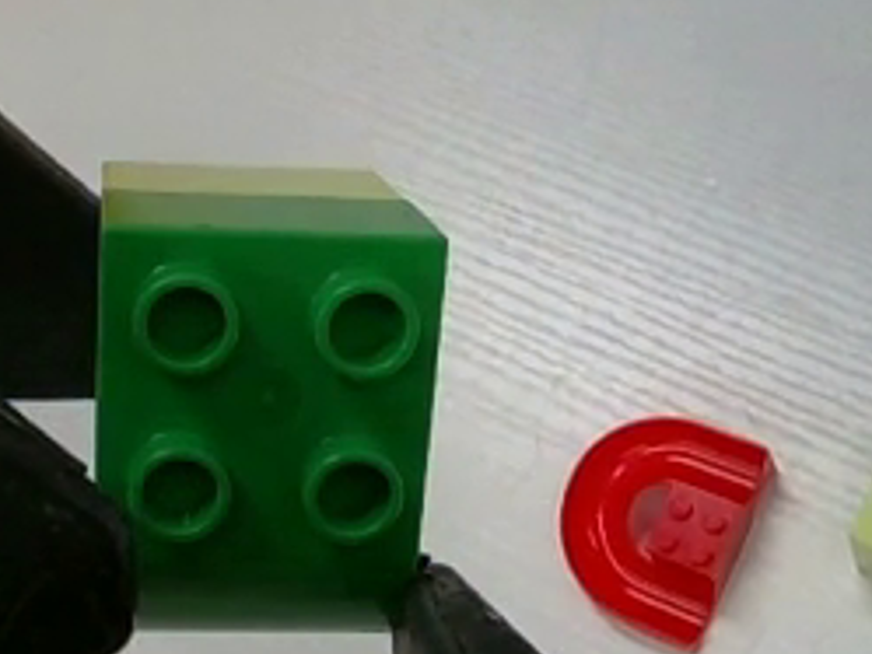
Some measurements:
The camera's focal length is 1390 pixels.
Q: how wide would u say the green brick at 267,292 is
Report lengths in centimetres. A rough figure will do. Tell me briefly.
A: A gripper closing on the green brick at 267,292 needs an opening of about 3 centimetres.
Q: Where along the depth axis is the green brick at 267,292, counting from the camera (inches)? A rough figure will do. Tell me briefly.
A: The z-distance from the camera to the green brick at 267,292 is 5 inches.
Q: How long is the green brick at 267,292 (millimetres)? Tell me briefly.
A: At its longest, the green brick at 267,292 measures roughly 46 millimetres.
